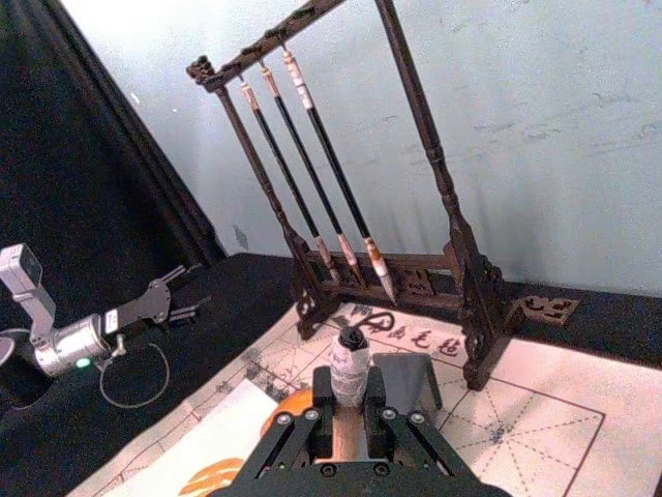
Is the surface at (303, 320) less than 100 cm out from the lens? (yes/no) yes
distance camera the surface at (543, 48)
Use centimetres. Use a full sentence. The distance from the camera to the surface at (543, 48) is 32.0 cm.
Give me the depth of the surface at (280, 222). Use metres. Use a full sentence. Seen from the camera, the surface at (280, 222) lies at a depth of 0.522 m.
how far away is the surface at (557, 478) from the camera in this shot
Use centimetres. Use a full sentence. From the viewpoint of this photo, the surface at (557, 478) is 26.5 cm away.
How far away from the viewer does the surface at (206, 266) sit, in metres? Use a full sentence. The camera sees the surface at (206, 266) at a depth of 1.119 m.
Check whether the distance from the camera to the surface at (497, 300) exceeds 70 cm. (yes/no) no
